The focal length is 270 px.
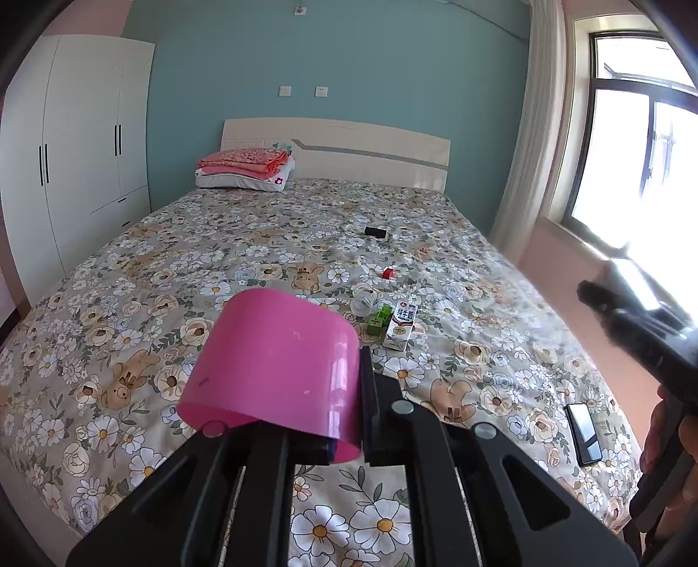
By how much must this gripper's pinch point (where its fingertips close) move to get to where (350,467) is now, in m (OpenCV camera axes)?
(-0.001, 0.215, 0.186)

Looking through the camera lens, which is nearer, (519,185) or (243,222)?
(243,222)

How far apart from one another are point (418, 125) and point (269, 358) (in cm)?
216.1

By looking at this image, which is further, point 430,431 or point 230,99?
point 230,99

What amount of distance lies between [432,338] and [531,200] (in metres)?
1.596

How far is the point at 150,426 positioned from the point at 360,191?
1.688 m

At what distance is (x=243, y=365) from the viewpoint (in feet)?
0.243

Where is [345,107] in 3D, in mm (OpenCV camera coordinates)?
(-48, -1373, 1670)

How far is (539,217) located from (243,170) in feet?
6.753

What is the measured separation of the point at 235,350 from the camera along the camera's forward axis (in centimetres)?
7.8

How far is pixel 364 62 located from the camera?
57.73 inches

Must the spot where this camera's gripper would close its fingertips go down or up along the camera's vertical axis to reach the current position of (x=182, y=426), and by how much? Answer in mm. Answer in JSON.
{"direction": "down", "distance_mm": 180}

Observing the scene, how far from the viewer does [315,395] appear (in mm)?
77

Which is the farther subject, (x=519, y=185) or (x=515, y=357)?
(x=519, y=185)

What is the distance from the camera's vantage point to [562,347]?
1.888 ft

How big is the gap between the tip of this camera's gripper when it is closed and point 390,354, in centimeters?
41.8

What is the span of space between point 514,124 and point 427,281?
1.954 m

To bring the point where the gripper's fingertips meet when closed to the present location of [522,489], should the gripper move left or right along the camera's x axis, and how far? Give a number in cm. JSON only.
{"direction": "right", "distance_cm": 4.5}

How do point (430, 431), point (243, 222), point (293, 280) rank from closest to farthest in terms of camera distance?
point (430, 431) → point (293, 280) → point (243, 222)

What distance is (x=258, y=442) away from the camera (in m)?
0.060

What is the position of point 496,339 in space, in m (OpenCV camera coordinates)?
(0.362, 0.124, 0.595)

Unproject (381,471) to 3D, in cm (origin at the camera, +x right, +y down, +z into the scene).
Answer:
(4.1, 25.6, 31.4)

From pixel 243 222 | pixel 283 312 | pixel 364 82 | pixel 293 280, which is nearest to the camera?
pixel 283 312

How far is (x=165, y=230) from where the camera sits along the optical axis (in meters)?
0.948

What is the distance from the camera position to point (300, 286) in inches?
27.42

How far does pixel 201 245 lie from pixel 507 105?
238.6 cm

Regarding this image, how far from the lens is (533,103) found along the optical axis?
1.254 meters
